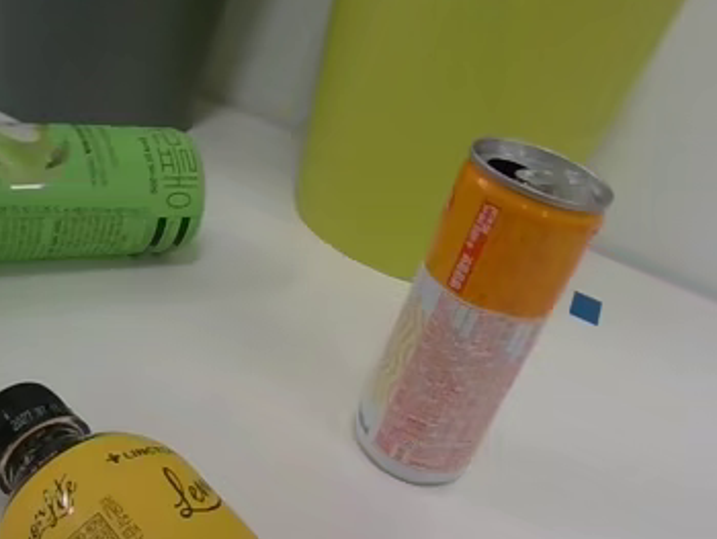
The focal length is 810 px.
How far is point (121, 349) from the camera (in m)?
0.36
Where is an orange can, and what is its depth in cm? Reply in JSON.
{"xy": [509, 236], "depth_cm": 26.7}
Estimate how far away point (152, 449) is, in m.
0.23
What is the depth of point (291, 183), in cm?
55.3
